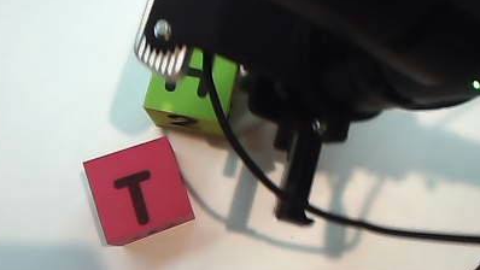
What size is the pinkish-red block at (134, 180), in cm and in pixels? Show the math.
True span ~ 5.2 cm
Edge pixels: (125, 150), (151, 232)
Span in the image = sqrt((151 - 125)**2 + (232 - 150)**2) = 86 px
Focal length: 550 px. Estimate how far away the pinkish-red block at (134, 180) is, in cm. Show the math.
Distance from the camera = focal length * true span / span in the image = 550 * 5.2 / 86 = 33.3 cm
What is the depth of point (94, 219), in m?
0.366
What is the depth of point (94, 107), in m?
0.384
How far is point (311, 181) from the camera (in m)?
0.276
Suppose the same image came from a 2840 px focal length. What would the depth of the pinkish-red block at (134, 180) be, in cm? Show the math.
Distance from the camera = focal length * true span / span in the image = 2840 * 5.2 / 86 = 171.7 cm
